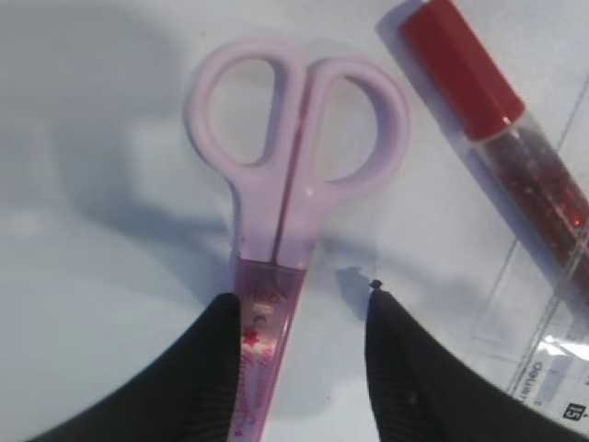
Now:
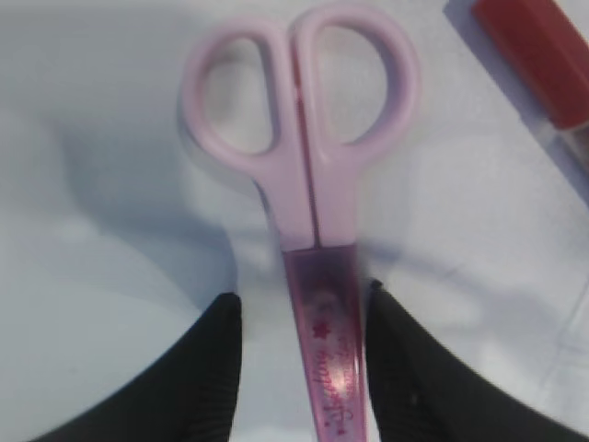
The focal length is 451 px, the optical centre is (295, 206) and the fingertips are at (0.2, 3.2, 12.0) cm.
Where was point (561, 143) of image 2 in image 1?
[475, 154]
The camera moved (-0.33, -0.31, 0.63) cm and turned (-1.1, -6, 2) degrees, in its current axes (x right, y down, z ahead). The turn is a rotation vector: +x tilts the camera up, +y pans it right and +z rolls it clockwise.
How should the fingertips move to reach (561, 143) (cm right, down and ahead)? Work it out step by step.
Match in image 1: (475, 154)
Lens distortion: small
Corrected for the turn = (475, 154) rotated by (1.1, 6, -2) degrees = (531, 135)
Shift in x = 531 − 561 = -30 px
Pixels from centre = 531 − 295 = 236 px
Depth = (focal length × move right − pixels from centre × move ahead) ÷ shift = (451 × (-0.33) − 236 × 0.63) ÷ (-30) = (-148.83 − 148.68) ÷ (-30) = -297.51 ÷ (-30) = 9.9 cm
Right of the camera = (x − centre x) × depth ÷ focal length = (561 − 295) × 9.9 ÷ 451 = 5.8 cm
Down from the camera = (y − centre y) × depth ÷ focal length = (143 − 206) × 9.9 ÷ 451 = -1.4 cm
Offset = (right, down, depth) − fingertips = (5.8, -1.4, 9.9) − (0.2, 3.2, 12.0) = (5.6, -4.6, -2.1) cm
Would closing now pinch that exact spot? no
